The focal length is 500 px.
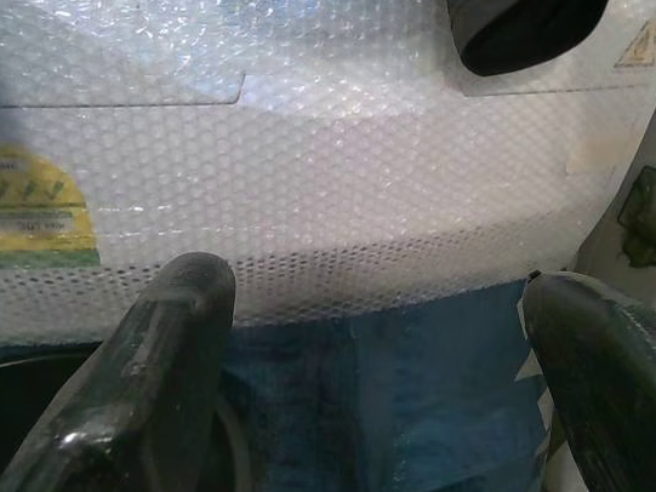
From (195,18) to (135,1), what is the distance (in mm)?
30

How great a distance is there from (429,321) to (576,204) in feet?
0.548

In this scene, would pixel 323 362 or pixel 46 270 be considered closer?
pixel 46 270

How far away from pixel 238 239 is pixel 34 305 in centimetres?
14.0

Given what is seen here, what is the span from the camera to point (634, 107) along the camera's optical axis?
15.26 inches

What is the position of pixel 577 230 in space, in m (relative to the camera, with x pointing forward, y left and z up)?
(0.455, -0.235, 0.014)

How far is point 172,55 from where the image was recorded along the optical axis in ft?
0.845

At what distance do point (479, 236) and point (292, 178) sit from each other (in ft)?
0.575

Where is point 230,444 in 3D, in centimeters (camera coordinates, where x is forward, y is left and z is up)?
(27.9, 5.5, -11.1)

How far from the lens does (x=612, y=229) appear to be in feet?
1.824

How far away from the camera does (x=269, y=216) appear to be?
321 millimetres

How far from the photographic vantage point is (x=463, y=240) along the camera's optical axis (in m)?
0.394

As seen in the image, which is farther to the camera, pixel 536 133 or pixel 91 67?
pixel 536 133

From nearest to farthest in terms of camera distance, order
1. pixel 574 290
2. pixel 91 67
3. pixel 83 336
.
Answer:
pixel 574 290 → pixel 91 67 → pixel 83 336

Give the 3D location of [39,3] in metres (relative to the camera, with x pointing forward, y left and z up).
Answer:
(0.233, 0.139, 0.117)

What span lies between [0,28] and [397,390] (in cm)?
38.5

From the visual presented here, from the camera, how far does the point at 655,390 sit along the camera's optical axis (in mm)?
63

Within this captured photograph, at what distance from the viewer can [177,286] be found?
0.079 m

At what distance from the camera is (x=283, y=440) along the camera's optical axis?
0.433m

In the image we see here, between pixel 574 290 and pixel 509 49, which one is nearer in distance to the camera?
pixel 574 290

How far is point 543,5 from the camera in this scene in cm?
27.4

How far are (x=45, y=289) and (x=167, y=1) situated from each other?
195mm

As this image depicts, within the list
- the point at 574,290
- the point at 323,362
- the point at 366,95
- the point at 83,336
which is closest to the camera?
the point at 574,290
